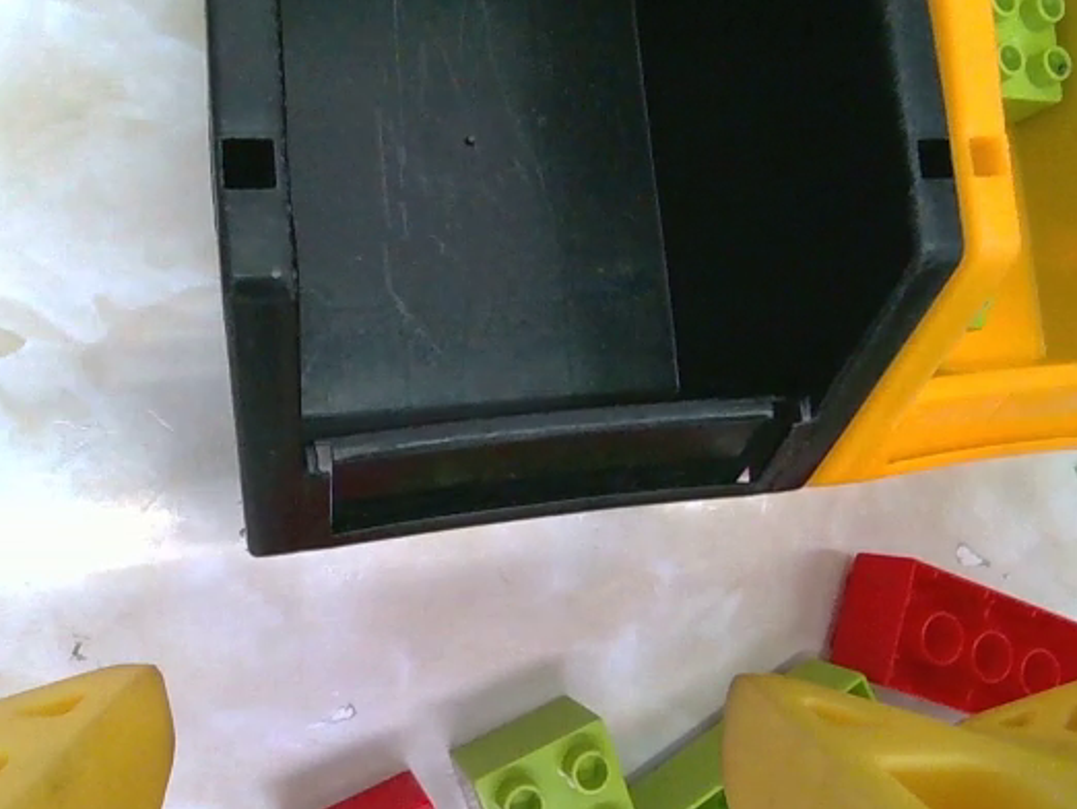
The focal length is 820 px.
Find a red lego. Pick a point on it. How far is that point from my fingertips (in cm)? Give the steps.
Where the fingertips would meet: at (447, 711), depth ≈ 9.4 cm
Red lego: at (929, 634), depth ≈ 19.8 cm
Forward = object depth − fingertip depth = 19.8 − 9.4 = 10.4 cm
Right of the fingertips ≈ 12.0 cm
Down from the fingertips ≈ 2.0 cm
Total distance = √(forward² + right² + down²) = √(10.4² + 12.0² + 2.0²) = 16.0 cm
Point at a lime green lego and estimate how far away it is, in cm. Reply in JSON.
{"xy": [543, 774], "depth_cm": 17.1}
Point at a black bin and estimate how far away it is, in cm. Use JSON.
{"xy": [589, 203], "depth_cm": 20.3}
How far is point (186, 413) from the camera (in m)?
0.177
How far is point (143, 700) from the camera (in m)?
0.087
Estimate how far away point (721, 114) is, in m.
0.178
